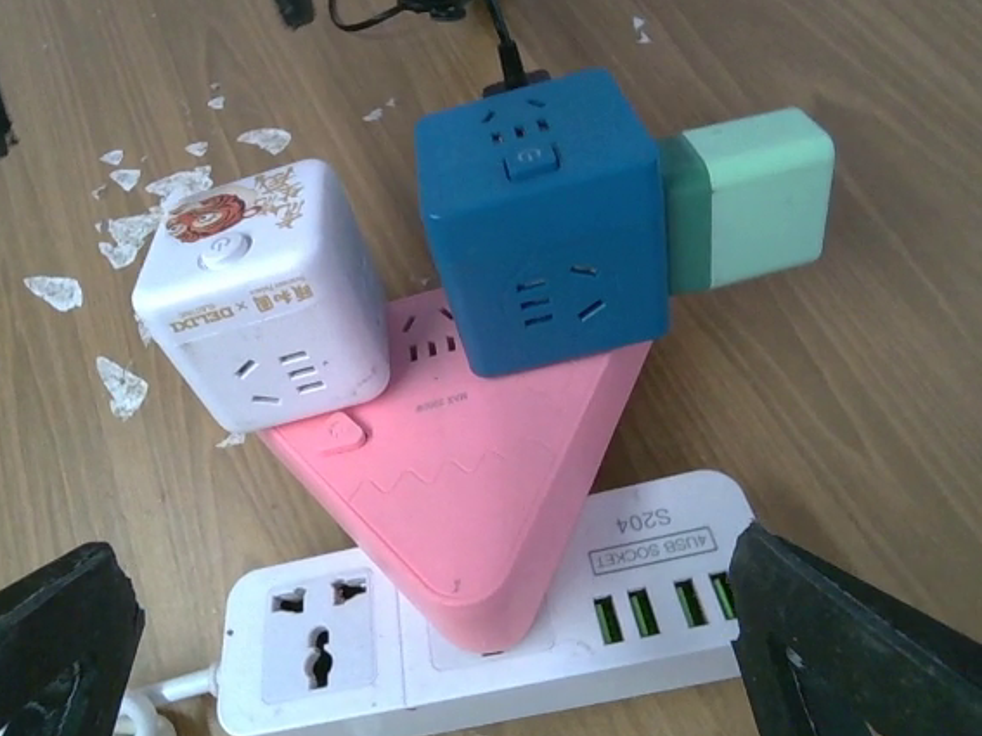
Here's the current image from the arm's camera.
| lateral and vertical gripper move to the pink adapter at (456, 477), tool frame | Right 0.6 centimetres / down 4.1 centimetres |
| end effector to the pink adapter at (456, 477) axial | 7.8 centimetres |
